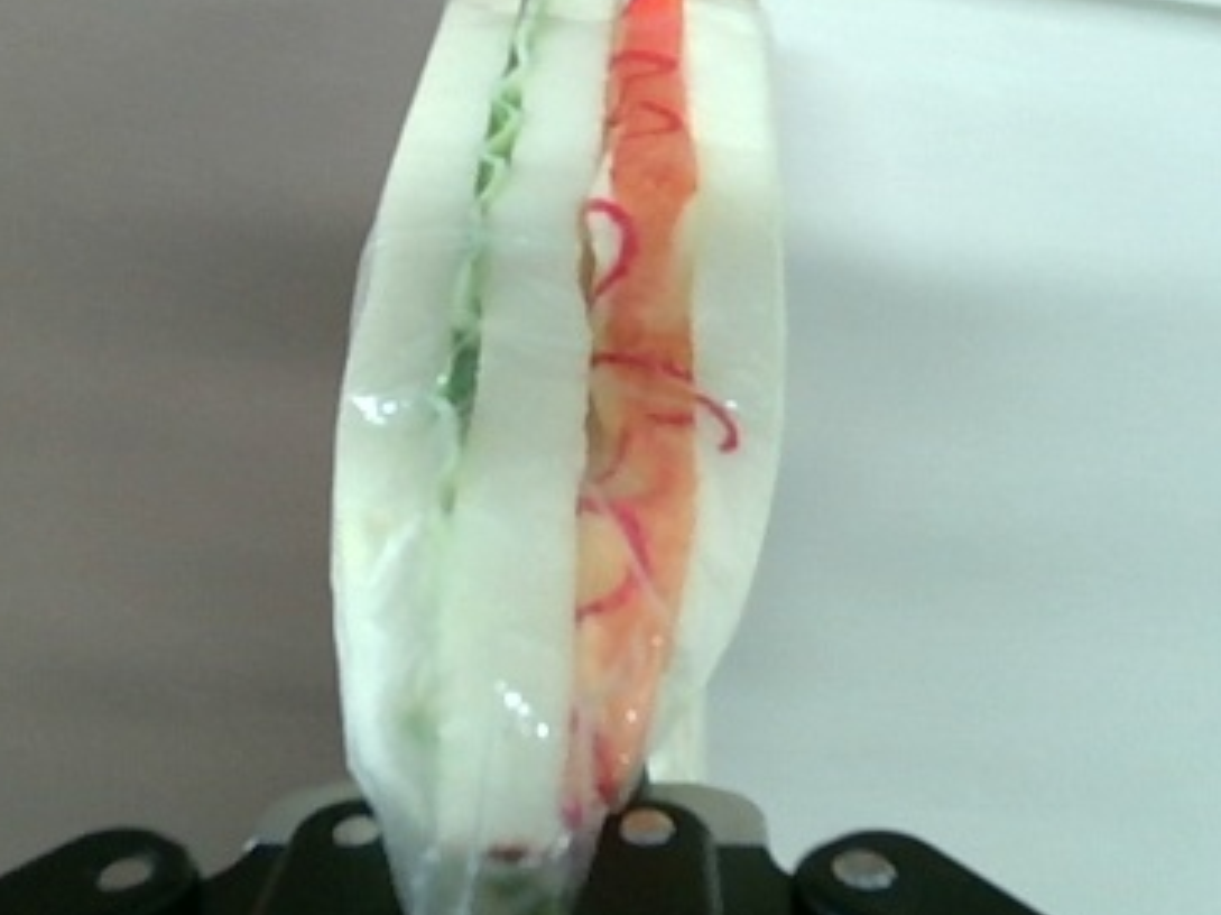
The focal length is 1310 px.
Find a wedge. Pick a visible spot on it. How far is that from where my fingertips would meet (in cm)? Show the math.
Where the fingertips would meet: at (541, 728), depth ≈ 16.3 cm
Wedge: at (560, 462), depth ≈ 13.1 cm
Ahead = object depth − fingertip depth = 13.1 − 16.3 = -3.2 cm
Right of the fingertips ≈ 0.4 cm
Down from the fingertips ≈ -3.7 cm
Straight-line distance = √(ahead² + right² + down²) = √((-3.2)² + 0.4² + (-3.7)²) = 4.9 cm
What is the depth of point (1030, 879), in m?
0.31
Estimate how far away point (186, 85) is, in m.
0.26
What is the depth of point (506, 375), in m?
0.14
